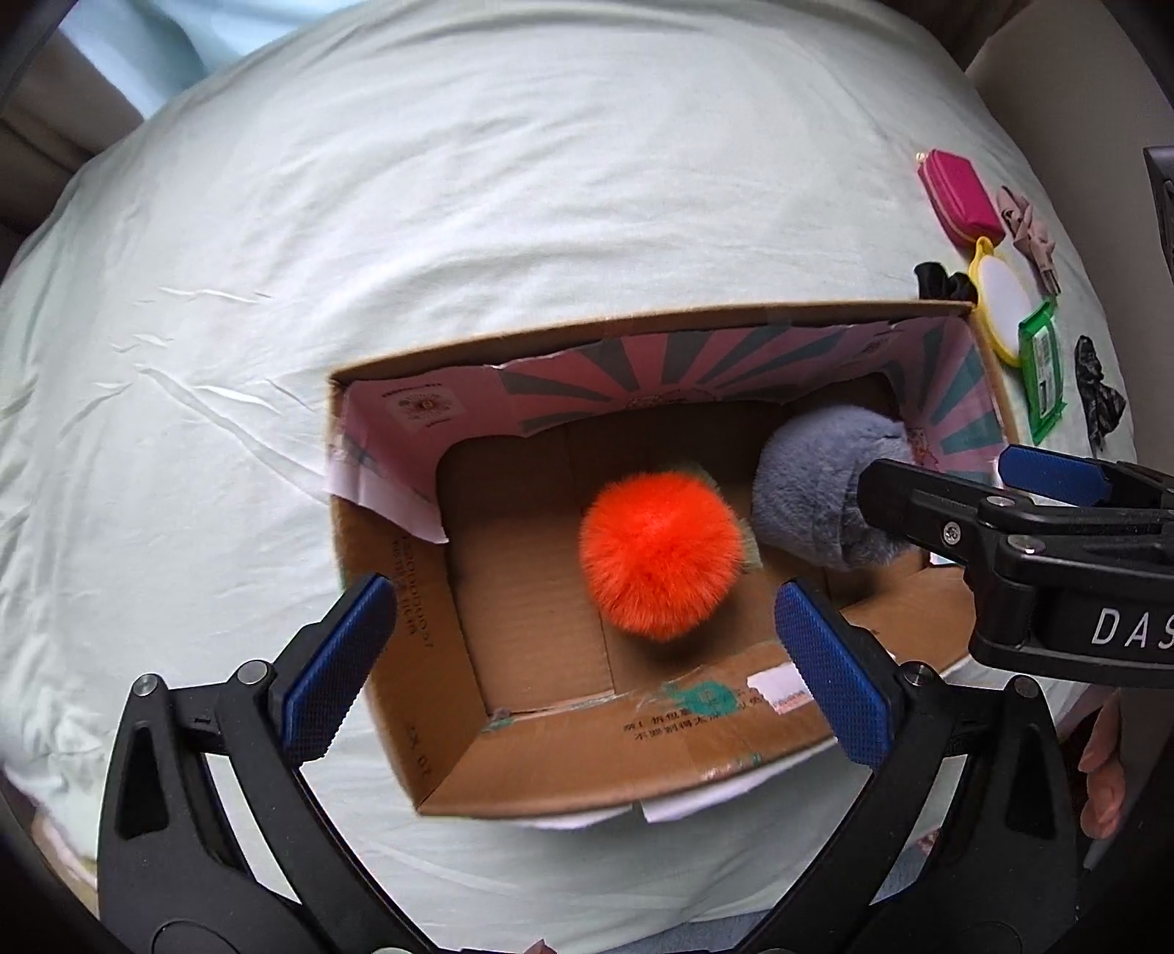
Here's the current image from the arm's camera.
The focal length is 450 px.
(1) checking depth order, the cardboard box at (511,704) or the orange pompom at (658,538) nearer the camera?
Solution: The orange pompom is the nearer one.
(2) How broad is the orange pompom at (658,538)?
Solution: It's about 0.066 metres across.
